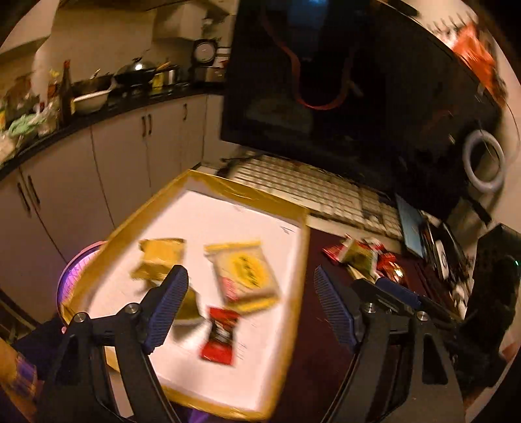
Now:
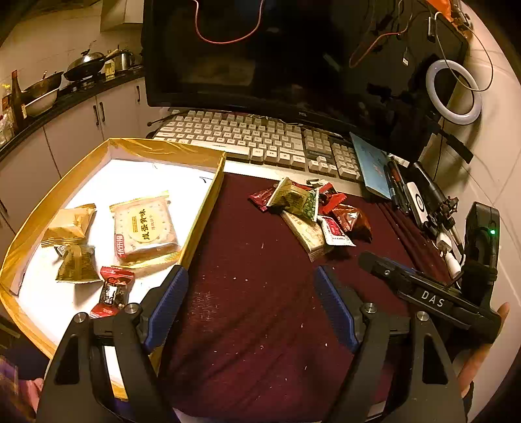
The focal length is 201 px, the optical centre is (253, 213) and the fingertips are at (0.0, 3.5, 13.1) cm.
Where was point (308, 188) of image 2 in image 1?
[365, 246]
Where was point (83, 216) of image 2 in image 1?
[178, 252]
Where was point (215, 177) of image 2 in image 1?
[301, 232]
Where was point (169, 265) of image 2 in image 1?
[271, 307]
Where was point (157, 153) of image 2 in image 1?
[241, 197]
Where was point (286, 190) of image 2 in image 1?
[353, 249]
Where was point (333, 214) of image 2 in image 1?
[384, 270]
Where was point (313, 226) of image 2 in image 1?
[369, 279]
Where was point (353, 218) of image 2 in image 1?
[399, 275]
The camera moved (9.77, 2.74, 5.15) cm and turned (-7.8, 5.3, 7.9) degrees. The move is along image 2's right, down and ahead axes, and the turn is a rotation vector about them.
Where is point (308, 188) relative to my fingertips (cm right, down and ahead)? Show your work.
In image 1: (365, 246)
Lens distortion: too large to triangulate
Depth ≈ 30.7 cm
Right of the camera ≈ 8.7 cm
Down from the camera ≈ -4.0 cm
Offset = (right, down, depth) - fingertips = (8.7, -4.0, 30.7) - (0.0, 3.5, 13.1) = (8.7, -7.5, 17.6) cm
Would closing now pinch that exact spot? no
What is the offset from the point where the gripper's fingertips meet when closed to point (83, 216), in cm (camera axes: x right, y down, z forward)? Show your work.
In image 1: (178, 252)
Lens distortion: too large to triangulate
Depth ≈ 18.5 cm
Right of the camera ≈ -21.3 cm
Down from the camera ≈ 0.3 cm
Offset = (right, down, depth) - fingertips = (-21.3, 0.3, 18.5) - (0.0, 3.5, 13.1) = (-21.3, -3.2, 5.4) cm
Would closing now pinch that exact spot? no
